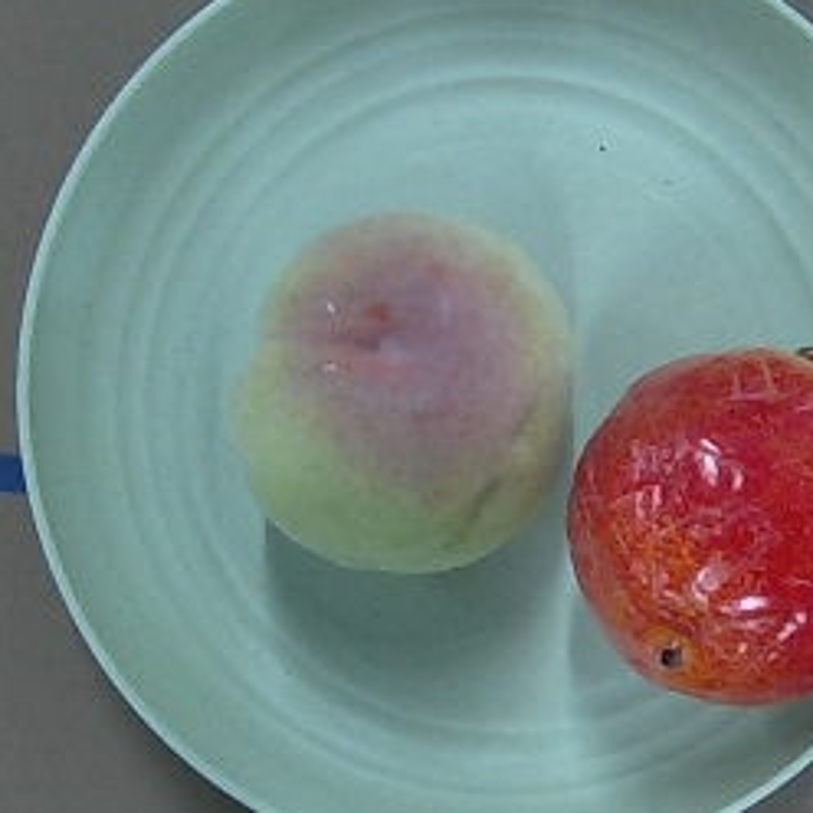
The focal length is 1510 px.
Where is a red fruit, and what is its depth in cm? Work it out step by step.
Location: (745, 526)
Edge pixels: (712, 354), (787, 700)
Size in pixels = sqrt((787 - 712)**2 + (700 - 354)**2) = 354 px
True size ~ 7.4 cm
Depth = focal length * true size / size in pixels = 1510 * 7.4 / 354 = 31.6 cm
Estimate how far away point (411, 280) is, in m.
0.317
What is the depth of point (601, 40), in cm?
37.7
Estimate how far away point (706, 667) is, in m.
0.313
